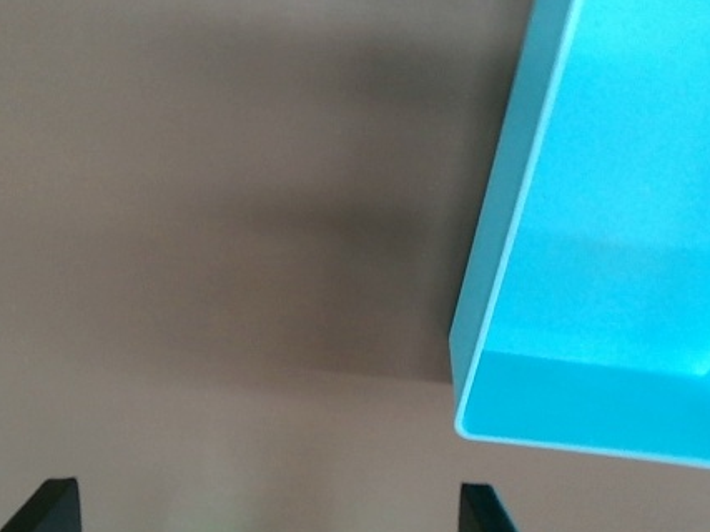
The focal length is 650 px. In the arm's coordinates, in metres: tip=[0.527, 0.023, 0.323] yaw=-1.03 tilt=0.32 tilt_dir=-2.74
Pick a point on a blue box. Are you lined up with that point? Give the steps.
Blue box: pixel (652, 313)
Going straight down, the gripper lands at: (318, 155)
Offset right in the picture ≈ 0.265 m
Offset up in the picture ≈ -0.128 m
Picture right, in the arm's axes = (cos(yaw), sin(yaw)) = (cos(-1.03), sin(-1.03)) = (0.515, -0.857)
Picture up, in the arm's axes = (-sin(yaw), cos(yaw)) = (0.857, 0.515)
Move = offset right × picture right + offset up × picture up = 0.265 × (0.515, -0.857) + (-0.128) × (0.857, 0.515) = (0.027, -0.293) m
Goal = tip + move = (0.527, 0.023) + (0.027, -0.293) = (0.554, -0.270) m
Length of the move = √(0.027² + (-0.293)²) = 0.294 m
Lined up (within 0.02 m)? 0.294 ≥ 0.02, so no
